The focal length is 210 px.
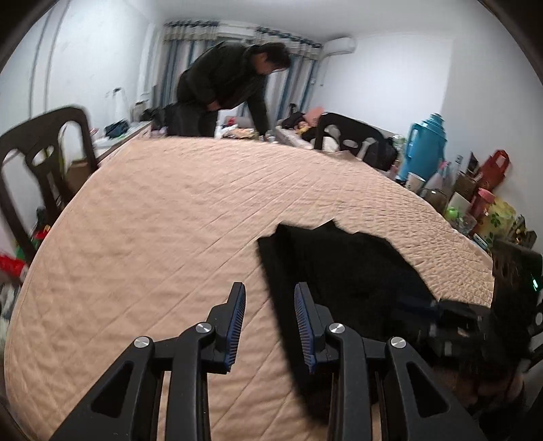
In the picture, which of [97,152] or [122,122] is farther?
[122,122]

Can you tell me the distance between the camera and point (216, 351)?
0.231 ft

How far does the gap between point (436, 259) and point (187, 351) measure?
0.448 metres

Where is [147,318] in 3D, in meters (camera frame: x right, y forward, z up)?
(-0.103, 0.148, -0.072)

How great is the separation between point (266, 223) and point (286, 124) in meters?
3.423

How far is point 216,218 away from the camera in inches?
11.14

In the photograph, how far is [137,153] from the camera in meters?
0.434

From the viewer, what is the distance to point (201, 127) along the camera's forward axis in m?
1.258

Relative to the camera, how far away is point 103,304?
0.464ft

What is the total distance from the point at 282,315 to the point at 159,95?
14.557 ft

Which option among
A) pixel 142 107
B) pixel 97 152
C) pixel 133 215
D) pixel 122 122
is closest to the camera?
pixel 133 215

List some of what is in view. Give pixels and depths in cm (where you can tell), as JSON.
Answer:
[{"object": "blue thermos", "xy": [424, 146], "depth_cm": 61.8}, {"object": "pants", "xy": [346, 271]}, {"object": "quilt", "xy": [153, 237], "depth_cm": 22.6}]

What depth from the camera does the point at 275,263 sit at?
23.1 cm

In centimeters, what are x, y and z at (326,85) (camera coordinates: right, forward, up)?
(113.8, 321.2, 287.7)

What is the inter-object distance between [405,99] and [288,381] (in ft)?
9.558

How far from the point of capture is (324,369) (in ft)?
0.216

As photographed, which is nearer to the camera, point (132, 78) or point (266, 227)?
point (266, 227)

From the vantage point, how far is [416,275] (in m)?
0.240
